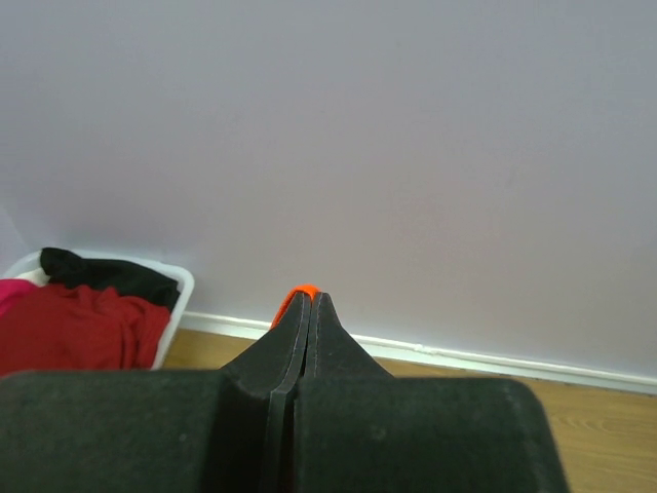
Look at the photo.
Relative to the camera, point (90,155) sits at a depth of 0.490 m.
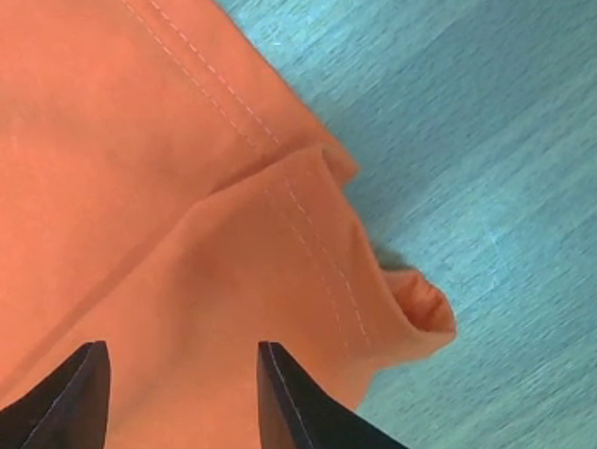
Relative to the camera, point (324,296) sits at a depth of 0.206 m.
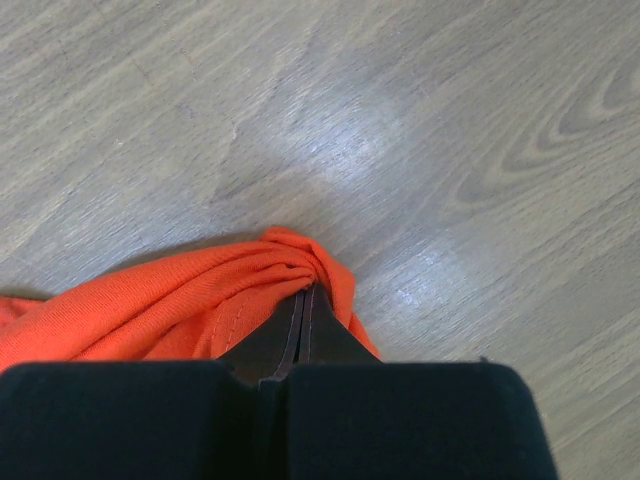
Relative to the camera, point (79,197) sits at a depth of 0.150 m.
